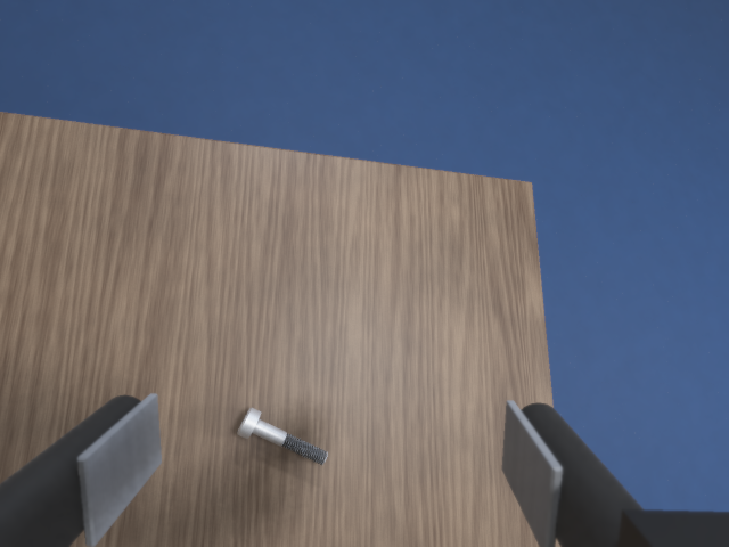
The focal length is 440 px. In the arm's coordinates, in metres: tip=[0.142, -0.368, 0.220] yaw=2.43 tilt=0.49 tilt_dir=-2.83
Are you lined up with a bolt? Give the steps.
Bolt: pixel (279, 437)
Where the gripper would land: (286, 407)
Error right in the image ≈ -0.003 m
Error up in the image ≈ -0.015 m
Image right, in the arm's axes = (cos(yaw), sin(yaw)) = (cos(2.43), sin(2.43)) = (-0.757, 0.653)
Image up, in the arm's axes = (-sin(yaw), cos(yaw)) = (-0.653, -0.757)
Move = error right * image right + error up * image up = -0.003 * (-0.757, 0.653) + (-0.015) * (-0.653, -0.757) = (0.012, 0.009) m
New position = tip + move = (0.142, -0.368) + (0.012, 0.009) = (0.154, -0.359) m
Distance to move = sqrt(0.012^2 + 0.009^2) = 0.015 m
Lined up (within 0.02 m)? 0.015 < 0.02, so yes
